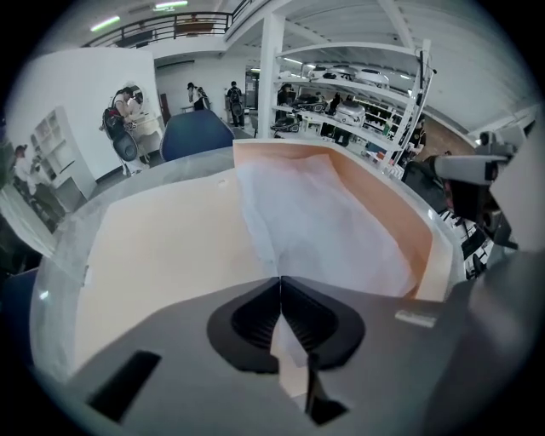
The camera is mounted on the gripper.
Question: Which is nearest the camera out of pixel (244, 170) and pixel (359, 131)?
Answer: pixel (244, 170)

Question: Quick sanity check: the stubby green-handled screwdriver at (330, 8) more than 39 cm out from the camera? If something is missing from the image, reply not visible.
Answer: not visible

Question: sheet visible?
Answer: yes

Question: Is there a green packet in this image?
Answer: no

